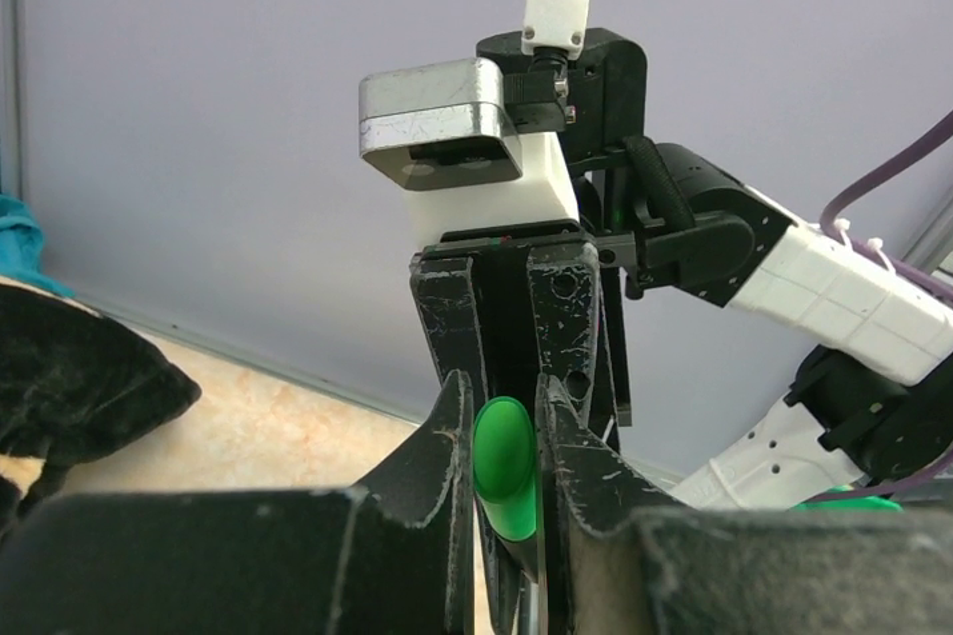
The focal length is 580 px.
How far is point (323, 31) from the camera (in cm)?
59.1
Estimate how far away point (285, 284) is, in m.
0.752
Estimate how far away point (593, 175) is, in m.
0.263
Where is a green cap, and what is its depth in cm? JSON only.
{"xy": [503, 427], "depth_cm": 12.2}
